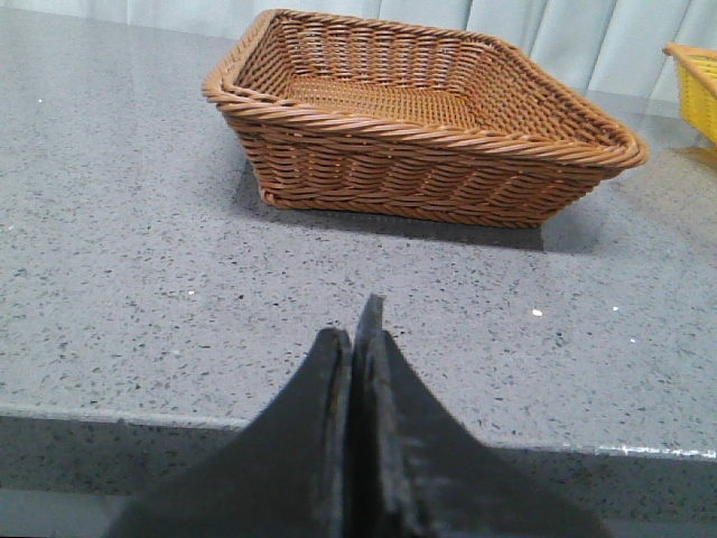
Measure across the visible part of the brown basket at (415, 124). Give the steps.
Real size ≈ 23.4 cm
Edges: (208, 101), (643, 140)
Size in pixels = √((643 − 208)² + (140 − 101)²) = 437 px
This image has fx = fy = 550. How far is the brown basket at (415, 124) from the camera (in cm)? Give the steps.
Depth = focal length × real size / size in pixels = 550 × 23.4 / 437 = 29.5 cm
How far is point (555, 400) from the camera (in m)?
0.212
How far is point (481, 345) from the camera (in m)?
0.235
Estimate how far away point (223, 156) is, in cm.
37.5
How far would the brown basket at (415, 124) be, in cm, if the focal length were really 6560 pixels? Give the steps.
Depth = focal length × real size / size in pixels = 6560 × 23.4 / 437 = 351.3 cm
